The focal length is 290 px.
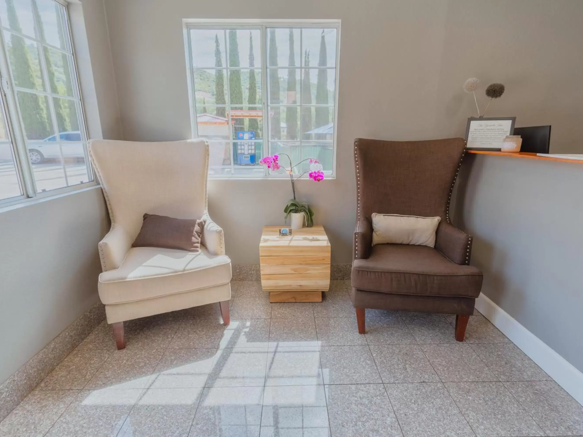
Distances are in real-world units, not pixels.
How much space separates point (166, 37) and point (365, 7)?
1532 millimetres

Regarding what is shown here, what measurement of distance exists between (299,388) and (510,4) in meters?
2.99

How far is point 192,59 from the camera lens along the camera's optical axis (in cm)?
239

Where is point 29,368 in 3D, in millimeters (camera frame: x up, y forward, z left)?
(-763, 1499, 1331)

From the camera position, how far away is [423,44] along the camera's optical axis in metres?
2.21

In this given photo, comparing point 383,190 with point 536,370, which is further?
point 383,190

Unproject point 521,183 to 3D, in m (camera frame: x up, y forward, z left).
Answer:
(0.21, 1.72, -1.39)

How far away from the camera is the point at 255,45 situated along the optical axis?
2.35 metres

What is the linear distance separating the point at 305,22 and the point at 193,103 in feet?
3.63

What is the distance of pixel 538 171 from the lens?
159cm

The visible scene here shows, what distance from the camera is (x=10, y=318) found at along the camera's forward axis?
4.62 feet

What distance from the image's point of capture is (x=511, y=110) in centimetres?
229

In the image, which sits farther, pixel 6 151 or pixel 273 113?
pixel 273 113

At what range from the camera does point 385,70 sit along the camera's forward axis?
2266mm

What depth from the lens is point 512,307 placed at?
181 cm

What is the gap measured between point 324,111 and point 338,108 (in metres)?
0.15

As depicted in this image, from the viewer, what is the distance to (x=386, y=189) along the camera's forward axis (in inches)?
88.1

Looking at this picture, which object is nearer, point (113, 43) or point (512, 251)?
point (512, 251)

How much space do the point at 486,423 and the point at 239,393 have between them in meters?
1.15

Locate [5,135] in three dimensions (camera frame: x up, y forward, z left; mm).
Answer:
(425, 1517, 1465)

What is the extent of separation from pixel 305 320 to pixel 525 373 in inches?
50.9
